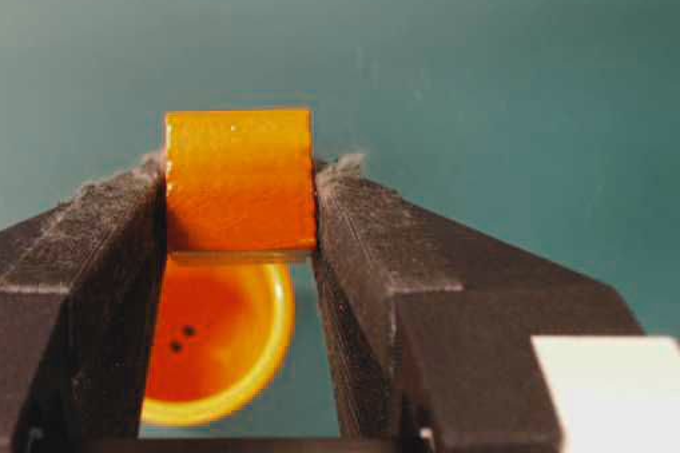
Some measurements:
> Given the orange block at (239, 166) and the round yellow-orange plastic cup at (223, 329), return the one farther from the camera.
the round yellow-orange plastic cup
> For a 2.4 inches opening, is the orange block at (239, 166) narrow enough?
yes
